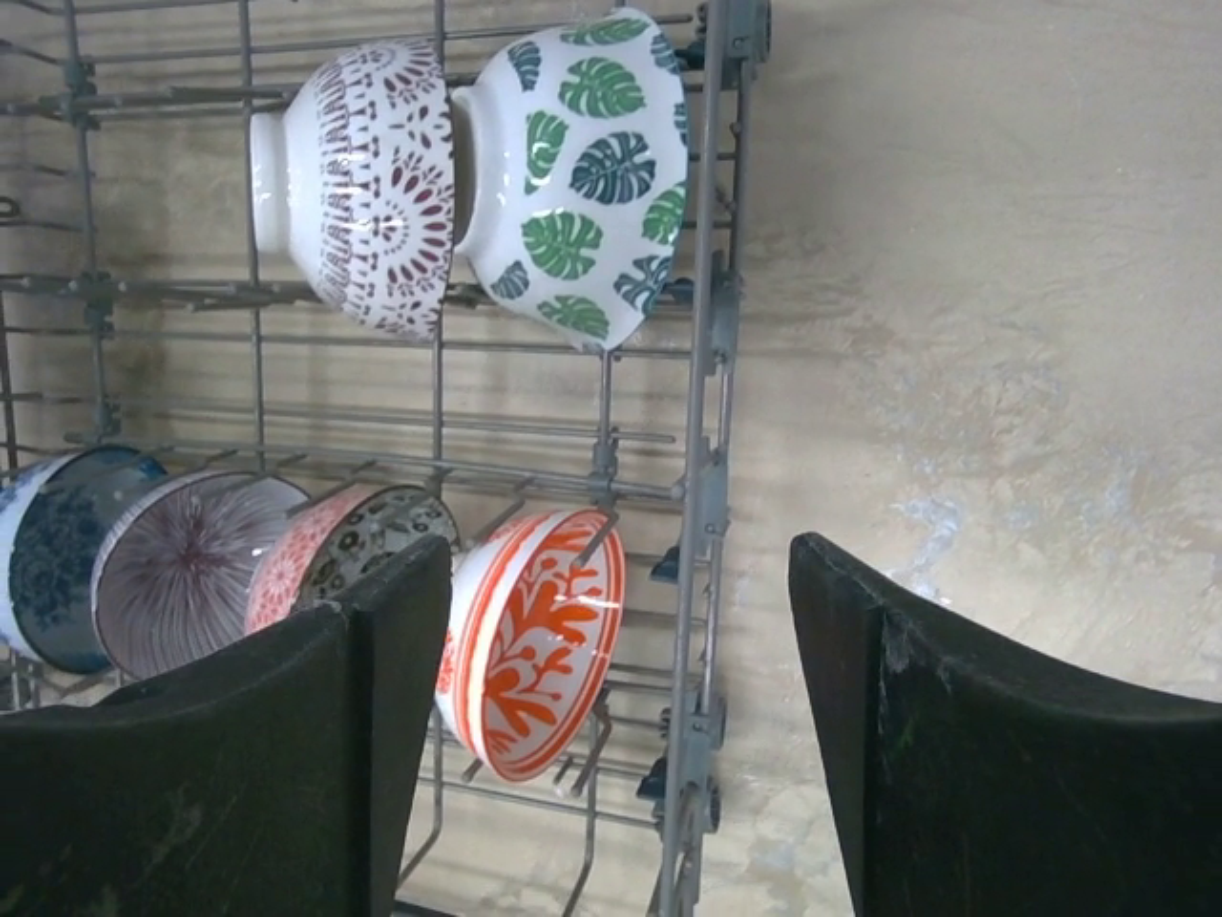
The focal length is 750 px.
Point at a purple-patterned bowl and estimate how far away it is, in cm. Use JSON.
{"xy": [363, 182], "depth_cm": 24.9}
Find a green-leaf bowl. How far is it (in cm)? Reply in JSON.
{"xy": [583, 172], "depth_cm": 23.0}
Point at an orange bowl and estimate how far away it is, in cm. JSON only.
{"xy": [531, 640], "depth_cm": 31.1}
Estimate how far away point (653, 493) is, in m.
0.388
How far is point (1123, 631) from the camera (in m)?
0.346
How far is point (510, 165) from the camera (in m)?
0.234
